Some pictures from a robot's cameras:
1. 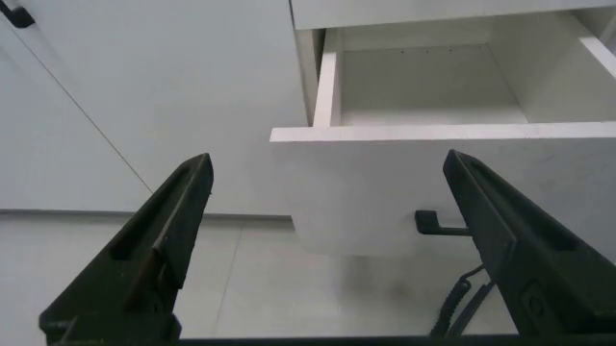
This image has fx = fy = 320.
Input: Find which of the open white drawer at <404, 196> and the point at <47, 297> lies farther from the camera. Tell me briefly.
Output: The point at <47, 297> is farther.
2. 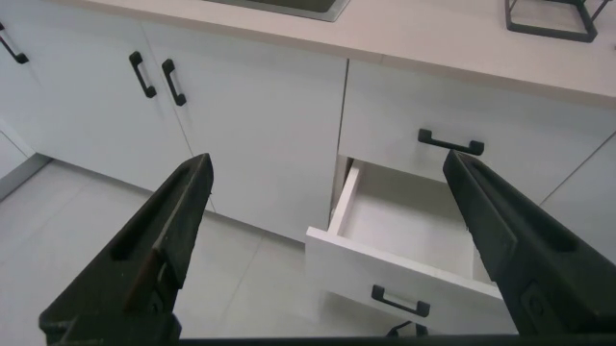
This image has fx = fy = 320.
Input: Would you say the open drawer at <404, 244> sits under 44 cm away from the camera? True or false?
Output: false
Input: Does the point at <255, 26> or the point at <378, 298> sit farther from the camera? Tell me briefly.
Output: The point at <378, 298>, it's more distant.
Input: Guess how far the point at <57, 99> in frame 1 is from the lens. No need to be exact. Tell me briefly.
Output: Its depth is about 50 cm.
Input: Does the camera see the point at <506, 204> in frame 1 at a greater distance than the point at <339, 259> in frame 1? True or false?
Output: false
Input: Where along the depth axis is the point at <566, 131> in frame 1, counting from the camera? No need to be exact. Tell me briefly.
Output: I'd say 24 cm.
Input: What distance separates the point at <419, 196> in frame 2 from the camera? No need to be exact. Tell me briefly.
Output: Close to 77 cm.
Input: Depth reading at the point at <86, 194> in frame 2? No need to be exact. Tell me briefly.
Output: It's 113 cm away.
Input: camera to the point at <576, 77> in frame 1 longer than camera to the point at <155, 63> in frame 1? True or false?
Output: false
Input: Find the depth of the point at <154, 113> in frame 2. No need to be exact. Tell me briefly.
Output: Close to 72 cm.
